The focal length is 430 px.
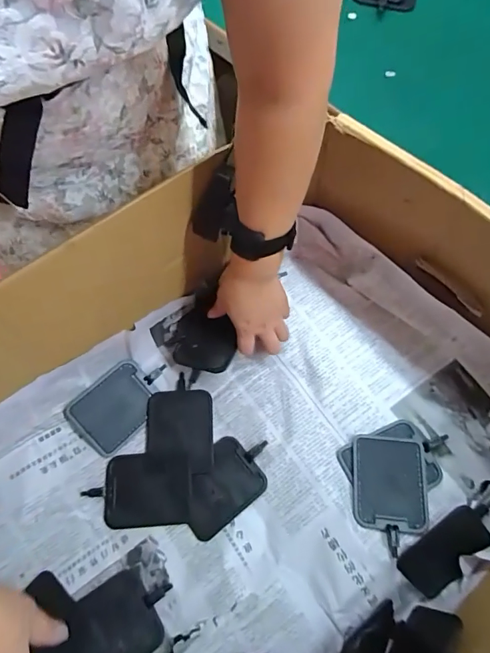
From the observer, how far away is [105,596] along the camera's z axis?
17.72 inches

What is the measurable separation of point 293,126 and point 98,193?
241 mm

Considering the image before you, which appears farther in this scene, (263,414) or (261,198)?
(263,414)

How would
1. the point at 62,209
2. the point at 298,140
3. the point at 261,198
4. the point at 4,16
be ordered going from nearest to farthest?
1. the point at 4,16
2. the point at 298,140
3. the point at 261,198
4. the point at 62,209

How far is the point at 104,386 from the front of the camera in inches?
20.85

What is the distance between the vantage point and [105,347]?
500 mm

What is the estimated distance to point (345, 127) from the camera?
0.42 metres

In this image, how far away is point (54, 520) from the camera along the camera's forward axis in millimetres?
472

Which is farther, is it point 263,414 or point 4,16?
point 263,414

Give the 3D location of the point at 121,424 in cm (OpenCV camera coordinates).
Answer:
(-15.1, 12.0, 52.7)

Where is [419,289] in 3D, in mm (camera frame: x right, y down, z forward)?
(192, -41, 480)

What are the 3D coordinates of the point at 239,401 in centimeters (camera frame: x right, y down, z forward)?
(-0.7, 9.4, 54.3)

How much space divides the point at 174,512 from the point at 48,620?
16.5cm

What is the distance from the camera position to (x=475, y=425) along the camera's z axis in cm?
50.8

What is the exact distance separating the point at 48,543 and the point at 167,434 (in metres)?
0.17

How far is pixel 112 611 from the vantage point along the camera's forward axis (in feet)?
1.46

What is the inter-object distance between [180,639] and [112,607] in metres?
0.08

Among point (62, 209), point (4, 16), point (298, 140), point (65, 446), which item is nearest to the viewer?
point (4, 16)

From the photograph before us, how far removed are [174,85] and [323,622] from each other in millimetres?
549

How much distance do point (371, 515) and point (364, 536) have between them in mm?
22

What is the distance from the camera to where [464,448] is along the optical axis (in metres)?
0.51

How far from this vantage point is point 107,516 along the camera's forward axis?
488mm

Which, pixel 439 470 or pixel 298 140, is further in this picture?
pixel 439 470
